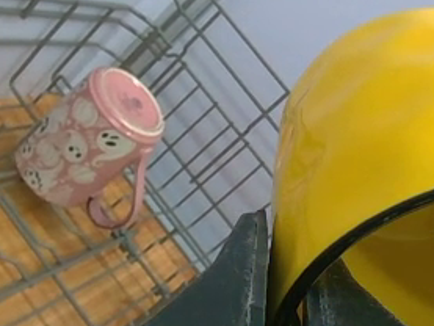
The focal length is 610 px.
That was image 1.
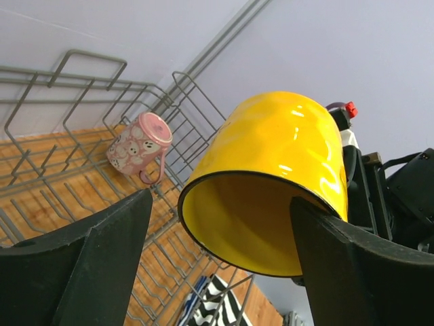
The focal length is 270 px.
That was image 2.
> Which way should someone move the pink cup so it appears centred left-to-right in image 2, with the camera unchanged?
Right.
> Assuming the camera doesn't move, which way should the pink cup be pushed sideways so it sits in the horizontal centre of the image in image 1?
Right.
